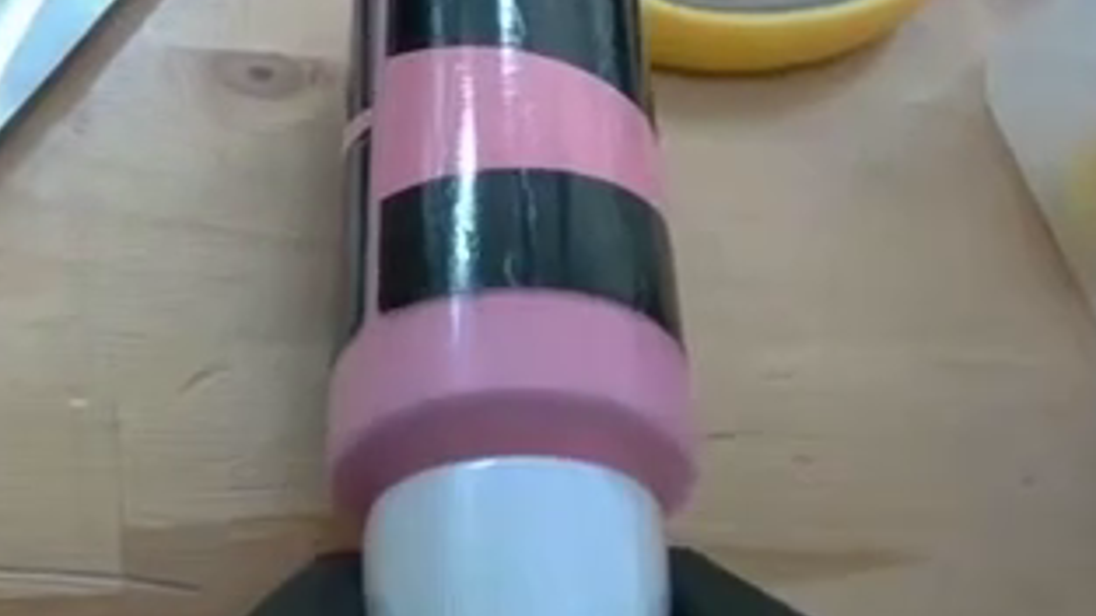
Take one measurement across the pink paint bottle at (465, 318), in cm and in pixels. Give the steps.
True size ≈ 3.1 cm
Opposite edges: (341, 318), (677, 318)
Apparent size = 677 - 341 = 336 px
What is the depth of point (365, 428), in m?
0.098
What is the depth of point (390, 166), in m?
0.109
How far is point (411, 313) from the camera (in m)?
0.099
